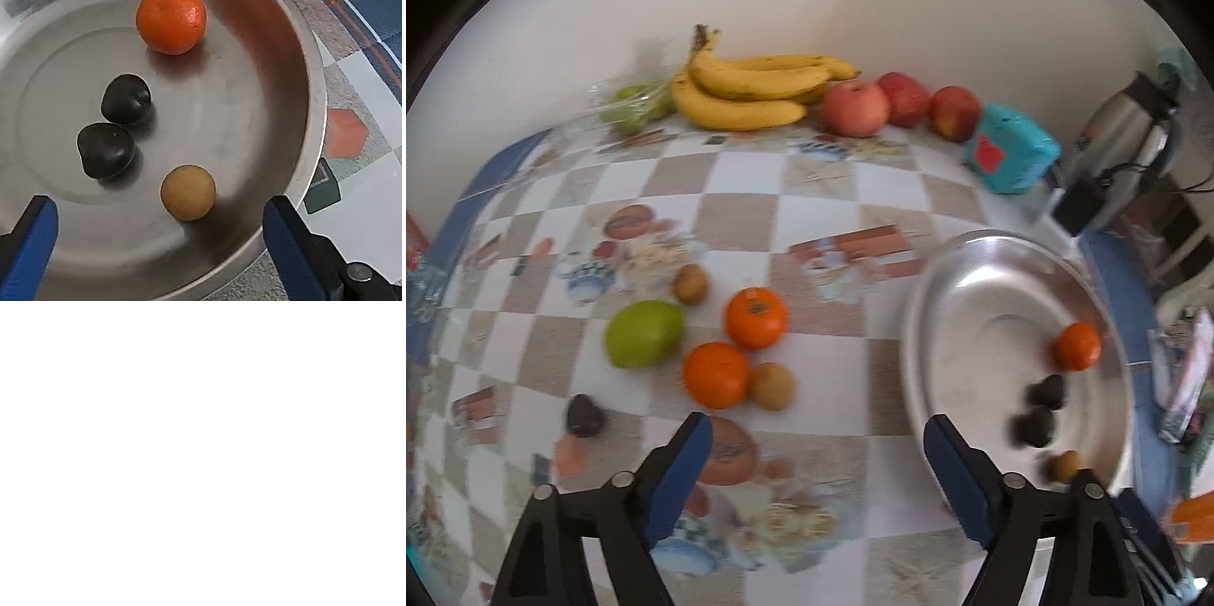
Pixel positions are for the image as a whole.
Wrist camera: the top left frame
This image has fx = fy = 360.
the small brown fruit at pixel (x=187, y=192) depth value (cm) = 15.4
grip width for the small brown fruit at pixel (x=187, y=192) (cm) = 2.5
